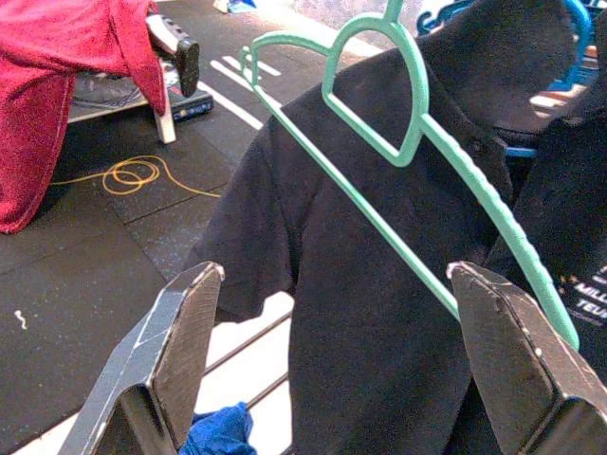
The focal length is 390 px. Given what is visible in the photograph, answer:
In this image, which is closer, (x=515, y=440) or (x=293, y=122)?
(x=515, y=440)

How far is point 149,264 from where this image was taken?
105.6 centimetres

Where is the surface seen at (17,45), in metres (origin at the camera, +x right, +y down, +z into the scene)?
(-0.715, -0.443, 0.946)

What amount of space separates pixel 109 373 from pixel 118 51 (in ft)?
3.938

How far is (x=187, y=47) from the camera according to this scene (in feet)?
3.478

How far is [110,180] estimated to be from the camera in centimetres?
129.5

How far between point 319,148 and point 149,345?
0.765 ft

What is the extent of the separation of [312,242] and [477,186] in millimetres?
169

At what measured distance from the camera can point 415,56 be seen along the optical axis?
179 mm

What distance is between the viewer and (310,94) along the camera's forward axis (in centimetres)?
29.1

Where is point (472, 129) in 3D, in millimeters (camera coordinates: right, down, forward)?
(99, -58, 231)

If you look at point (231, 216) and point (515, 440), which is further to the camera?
point (231, 216)

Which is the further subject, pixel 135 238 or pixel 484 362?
pixel 135 238

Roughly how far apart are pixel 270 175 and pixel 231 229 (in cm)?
6.2

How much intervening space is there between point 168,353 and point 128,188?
1.336 metres

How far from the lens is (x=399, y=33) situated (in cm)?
17.5

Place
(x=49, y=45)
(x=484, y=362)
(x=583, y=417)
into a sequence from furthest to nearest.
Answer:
(x=49, y=45) → (x=484, y=362) → (x=583, y=417)

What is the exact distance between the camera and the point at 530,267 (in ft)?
0.553

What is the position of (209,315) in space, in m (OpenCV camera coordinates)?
(-0.025, 0.023, 0.099)

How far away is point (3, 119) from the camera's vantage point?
0.957 metres

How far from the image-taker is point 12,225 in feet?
3.581

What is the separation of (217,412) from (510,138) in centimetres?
73.1

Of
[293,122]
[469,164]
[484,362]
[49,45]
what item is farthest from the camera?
[49,45]
